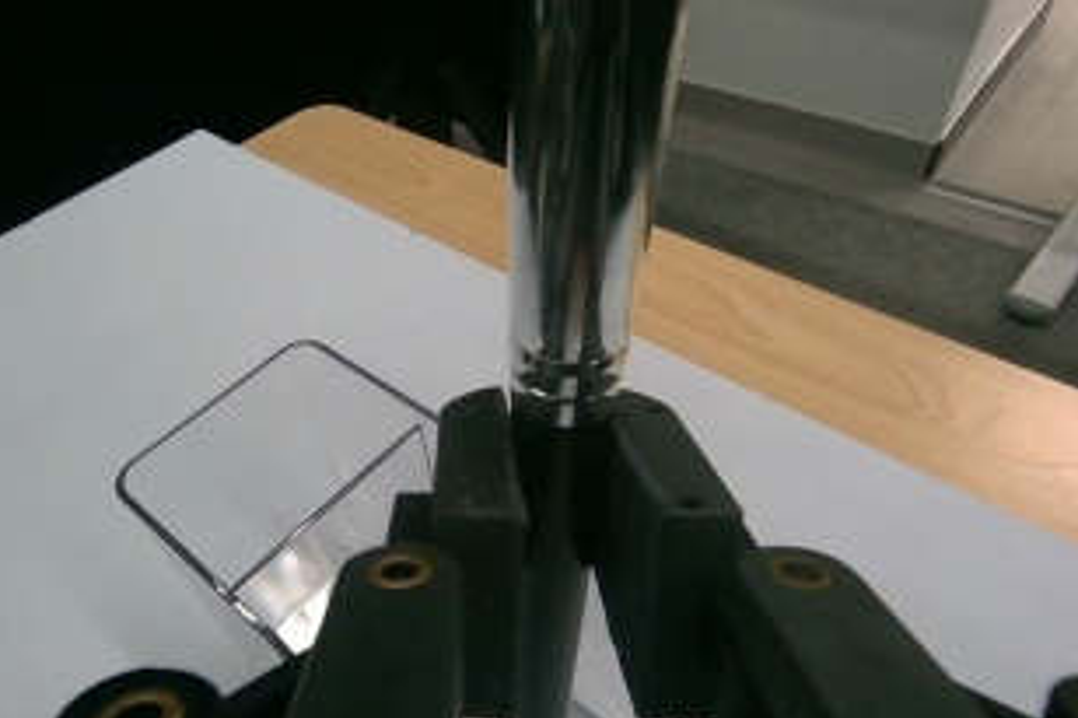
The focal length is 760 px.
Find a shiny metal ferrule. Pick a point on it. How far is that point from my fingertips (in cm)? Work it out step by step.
Where the fingertips would meet: pixel (538, 464), depth: about 11.2 cm
Shiny metal ferrule: pixel (596, 43), depth: about 6.6 cm
Forward = object depth - fingertip depth = 6.6 - 11.2 = -4.6 cm
Right of the fingertips: about 0.2 cm
Down from the fingertips: about -3.9 cm
Distance = sqrt(forward^2 + right^2 + down^2) = sqrt((-4.6)^2 + 0.2^2 + (-3.9)^2) = 6.0 cm
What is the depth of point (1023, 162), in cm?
153.1
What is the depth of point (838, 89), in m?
1.539
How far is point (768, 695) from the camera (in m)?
0.063
